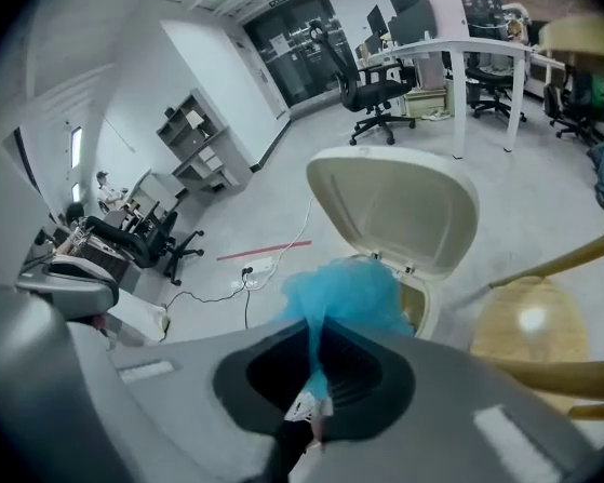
In three-dimensional space, how far apart are pixel column 359, row 120 and pixel column 367, row 344?
(1) 241cm
(2) 169cm
Answer: (1) 241cm
What is the direct line distance between pixel column 191, row 264 and pixel column 239, row 109?
(1) 126cm
(2) 47cm
(3) 205cm
(4) 77cm
Answer: (3) 205cm
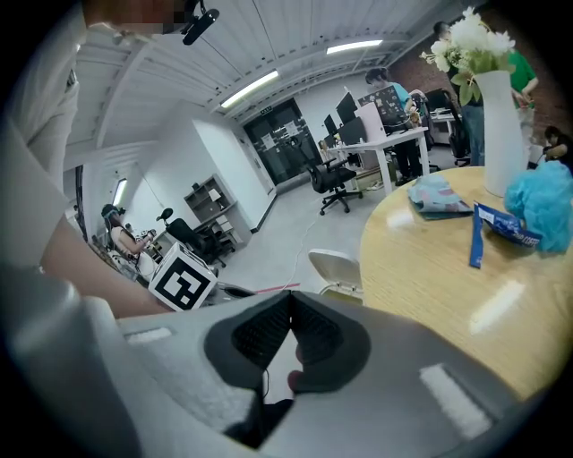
In three-dimensional space, how far apart are pixel column 226, row 182 and pixel column 313, row 102?
(1) 763cm
(2) 80cm
(3) 170cm
(4) 360cm
Answer: (4) 360cm
What is the direct line distance between pixel column 326, row 157 and pixel column 295, row 179?
(1) 130cm
(2) 566cm
(3) 62cm
(4) 271cm
Answer: (1) 130cm
